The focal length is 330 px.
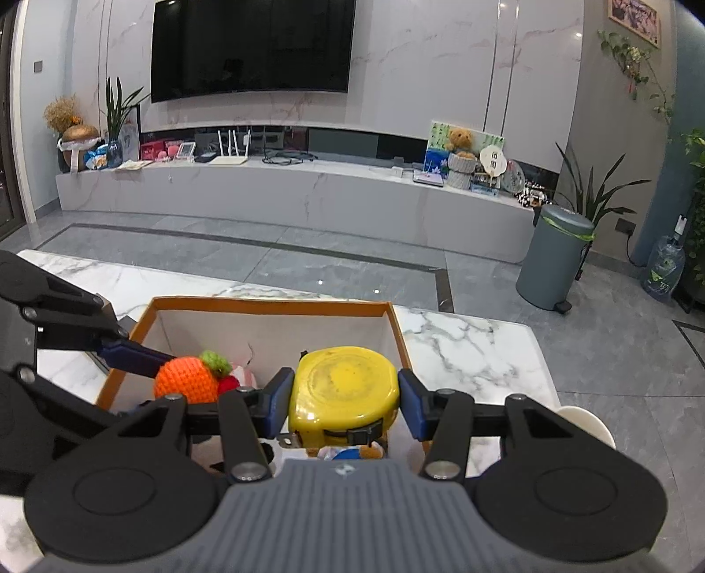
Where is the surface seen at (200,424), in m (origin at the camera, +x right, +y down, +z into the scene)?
(-0.041, 0.035, 0.080)

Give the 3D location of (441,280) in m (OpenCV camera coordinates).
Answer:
(0.376, -0.071, 1.319)

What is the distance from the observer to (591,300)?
1314 millimetres

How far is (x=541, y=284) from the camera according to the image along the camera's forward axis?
3.835ft

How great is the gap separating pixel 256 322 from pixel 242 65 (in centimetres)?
162.4

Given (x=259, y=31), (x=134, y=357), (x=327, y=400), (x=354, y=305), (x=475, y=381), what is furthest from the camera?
(x=259, y=31)

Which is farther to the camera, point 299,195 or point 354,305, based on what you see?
point 299,195

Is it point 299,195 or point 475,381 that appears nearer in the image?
point 475,381

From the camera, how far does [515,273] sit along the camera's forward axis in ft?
4.74

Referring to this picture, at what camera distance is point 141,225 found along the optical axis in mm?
1536

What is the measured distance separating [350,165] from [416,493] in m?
1.66

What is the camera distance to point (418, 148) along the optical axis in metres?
1.55

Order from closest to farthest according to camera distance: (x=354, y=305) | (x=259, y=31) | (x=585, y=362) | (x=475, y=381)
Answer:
(x=354, y=305)
(x=475, y=381)
(x=585, y=362)
(x=259, y=31)

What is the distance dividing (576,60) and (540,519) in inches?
78.14

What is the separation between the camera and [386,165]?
1.62 meters

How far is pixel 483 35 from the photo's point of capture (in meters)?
1.12

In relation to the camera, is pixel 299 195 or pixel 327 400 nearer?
pixel 327 400

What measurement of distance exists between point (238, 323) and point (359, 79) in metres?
1.54

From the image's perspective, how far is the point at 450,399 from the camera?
3.56 inches

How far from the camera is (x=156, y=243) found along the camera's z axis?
1.39 metres

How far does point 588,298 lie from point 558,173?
26.83 inches

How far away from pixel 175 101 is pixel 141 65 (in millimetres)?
408

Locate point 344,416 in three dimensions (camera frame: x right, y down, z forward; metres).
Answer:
(-0.002, 0.039, 0.103)
